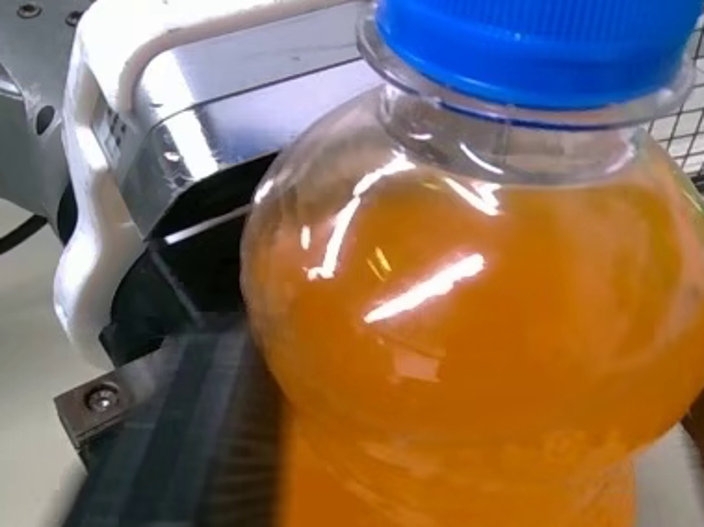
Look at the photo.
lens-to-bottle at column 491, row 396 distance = 6.9 cm
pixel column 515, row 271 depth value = 6.7 cm
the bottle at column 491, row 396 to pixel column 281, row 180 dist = 3.3 cm
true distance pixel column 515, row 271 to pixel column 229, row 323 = 3.4 cm
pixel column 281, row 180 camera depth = 8.3 cm
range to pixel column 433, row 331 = 6.9 cm
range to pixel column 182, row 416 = 7.0 cm
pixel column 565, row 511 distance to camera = 8.8 cm
